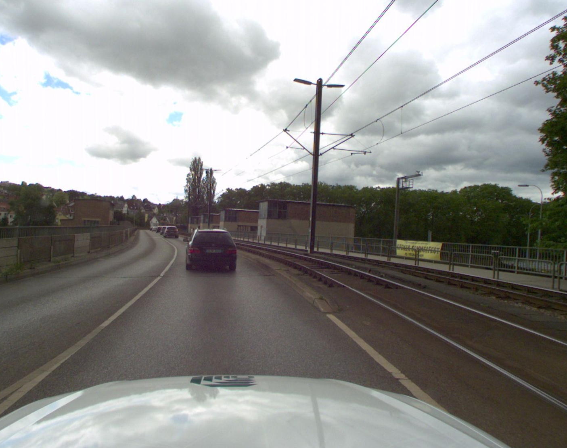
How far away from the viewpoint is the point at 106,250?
18.0 meters

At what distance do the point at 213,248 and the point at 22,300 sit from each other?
6.16 metres

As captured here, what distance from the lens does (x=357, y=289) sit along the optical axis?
9.36 metres

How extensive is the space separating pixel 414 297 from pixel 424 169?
4910cm

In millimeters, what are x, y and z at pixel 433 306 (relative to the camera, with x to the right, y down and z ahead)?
(2609, 1489, 7686)

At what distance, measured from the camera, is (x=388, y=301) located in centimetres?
795

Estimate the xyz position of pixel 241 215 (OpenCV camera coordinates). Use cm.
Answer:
(-931, -173, 7917)

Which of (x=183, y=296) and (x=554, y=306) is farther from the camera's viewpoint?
(x=554, y=306)

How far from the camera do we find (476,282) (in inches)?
541

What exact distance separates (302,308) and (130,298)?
139 inches

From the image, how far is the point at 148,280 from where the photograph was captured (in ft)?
33.8

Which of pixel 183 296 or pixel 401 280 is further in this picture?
pixel 401 280

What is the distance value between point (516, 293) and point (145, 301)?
908cm

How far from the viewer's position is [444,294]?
912cm

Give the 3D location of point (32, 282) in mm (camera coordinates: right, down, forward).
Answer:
(-6508, 1496, 9123)

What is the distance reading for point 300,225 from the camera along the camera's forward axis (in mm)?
54105

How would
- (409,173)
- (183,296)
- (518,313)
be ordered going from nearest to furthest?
(518,313), (183,296), (409,173)

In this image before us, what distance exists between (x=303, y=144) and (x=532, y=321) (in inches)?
633

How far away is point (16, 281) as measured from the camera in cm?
894

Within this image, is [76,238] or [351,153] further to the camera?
[351,153]

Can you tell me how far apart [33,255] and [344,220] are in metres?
47.9

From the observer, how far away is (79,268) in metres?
12.3

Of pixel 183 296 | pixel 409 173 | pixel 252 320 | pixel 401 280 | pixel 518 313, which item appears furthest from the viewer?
pixel 409 173
